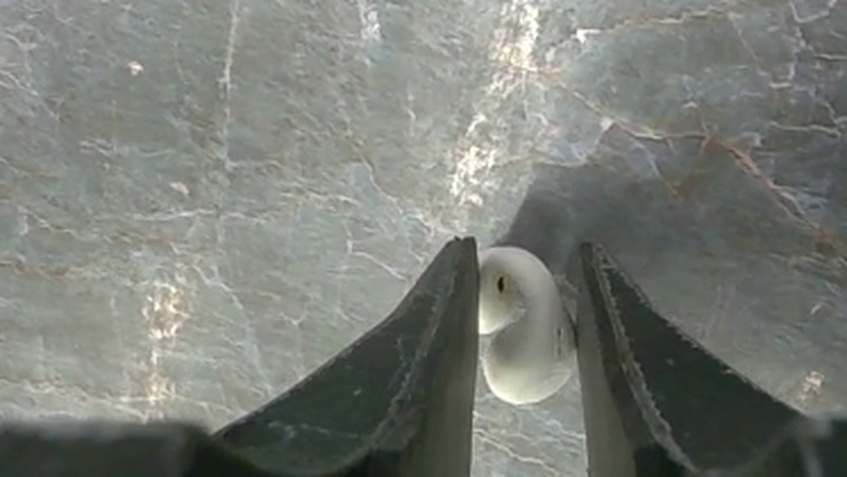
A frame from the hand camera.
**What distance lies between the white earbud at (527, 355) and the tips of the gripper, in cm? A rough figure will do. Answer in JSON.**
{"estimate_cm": 2}

